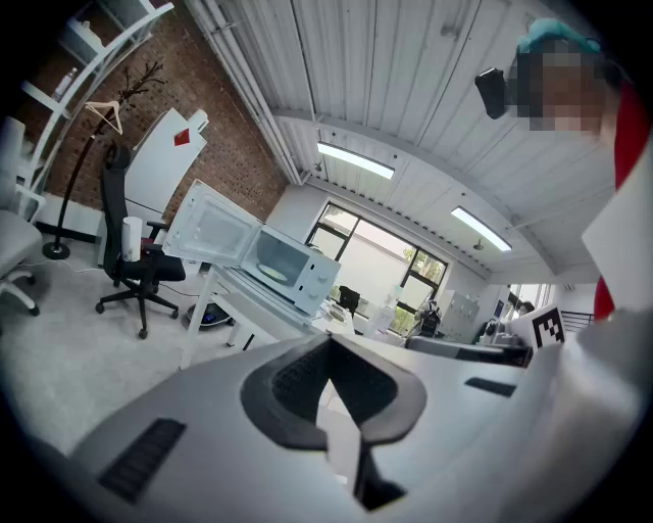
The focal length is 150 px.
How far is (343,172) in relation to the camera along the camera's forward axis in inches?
108.54

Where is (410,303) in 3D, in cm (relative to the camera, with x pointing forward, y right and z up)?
(324.9, 195.4, -104.4)

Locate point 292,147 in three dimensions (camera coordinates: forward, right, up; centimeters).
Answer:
(265.6, -69.0, 224.1)

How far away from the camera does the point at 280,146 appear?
2227 millimetres

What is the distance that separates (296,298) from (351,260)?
9.532 feet

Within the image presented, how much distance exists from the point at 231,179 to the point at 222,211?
7.449 feet

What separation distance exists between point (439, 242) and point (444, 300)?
127.3 cm

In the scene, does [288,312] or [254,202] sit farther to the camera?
[254,202]

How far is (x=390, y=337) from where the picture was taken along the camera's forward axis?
9.176 feet

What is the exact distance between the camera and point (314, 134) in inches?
80.65

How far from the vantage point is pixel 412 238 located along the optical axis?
3.139 m

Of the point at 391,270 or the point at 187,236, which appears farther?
the point at 391,270

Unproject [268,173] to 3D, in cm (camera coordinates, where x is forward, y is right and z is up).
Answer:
(272.6, -115.1, 171.4)

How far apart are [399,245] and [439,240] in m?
0.915

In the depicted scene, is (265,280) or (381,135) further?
(381,135)

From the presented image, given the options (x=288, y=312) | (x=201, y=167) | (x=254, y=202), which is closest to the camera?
(x=288, y=312)

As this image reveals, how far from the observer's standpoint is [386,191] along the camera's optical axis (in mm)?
2663

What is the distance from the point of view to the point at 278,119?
181.1 cm

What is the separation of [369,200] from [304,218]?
59.09 inches

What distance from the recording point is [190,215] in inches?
13.28

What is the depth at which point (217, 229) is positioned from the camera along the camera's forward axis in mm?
450

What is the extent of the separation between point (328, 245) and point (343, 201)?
1065 mm

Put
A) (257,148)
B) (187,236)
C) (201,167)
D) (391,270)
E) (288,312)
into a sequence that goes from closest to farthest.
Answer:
(187,236), (288,312), (201,167), (257,148), (391,270)
